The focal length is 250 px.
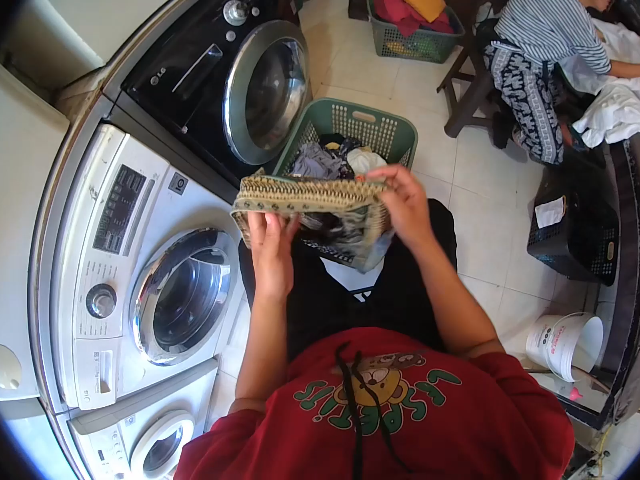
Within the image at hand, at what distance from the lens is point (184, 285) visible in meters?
0.676

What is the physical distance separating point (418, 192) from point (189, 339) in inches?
27.83

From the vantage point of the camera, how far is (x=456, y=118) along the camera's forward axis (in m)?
0.942

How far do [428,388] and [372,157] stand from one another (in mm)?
876

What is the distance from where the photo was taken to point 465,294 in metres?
0.309

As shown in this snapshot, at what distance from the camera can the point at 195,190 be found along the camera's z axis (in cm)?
51.8

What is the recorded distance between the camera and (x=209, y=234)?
0.660 m

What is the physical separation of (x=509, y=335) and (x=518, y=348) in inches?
4.41

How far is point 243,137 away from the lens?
0.616 meters

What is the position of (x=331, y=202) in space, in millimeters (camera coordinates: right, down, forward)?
(13, -44, 287)

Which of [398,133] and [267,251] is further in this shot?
[398,133]

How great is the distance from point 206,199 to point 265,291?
1.306ft

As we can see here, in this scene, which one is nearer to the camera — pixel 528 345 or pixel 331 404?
pixel 331 404

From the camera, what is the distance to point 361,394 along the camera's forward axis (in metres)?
0.208

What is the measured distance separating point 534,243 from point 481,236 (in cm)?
32.7

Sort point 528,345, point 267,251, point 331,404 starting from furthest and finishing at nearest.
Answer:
point 528,345 → point 267,251 → point 331,404

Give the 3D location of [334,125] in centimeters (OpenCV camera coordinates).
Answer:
(5.8, -47.3, 94.5)

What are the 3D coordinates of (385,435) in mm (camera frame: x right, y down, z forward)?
(53, 171, 159)

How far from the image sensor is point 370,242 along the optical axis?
36.2 centimetres

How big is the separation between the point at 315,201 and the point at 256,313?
162 mm

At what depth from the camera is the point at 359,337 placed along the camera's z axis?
14.15 inches

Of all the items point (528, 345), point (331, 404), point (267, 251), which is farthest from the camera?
point (528, 345)

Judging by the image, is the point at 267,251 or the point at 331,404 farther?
the point at 267,251
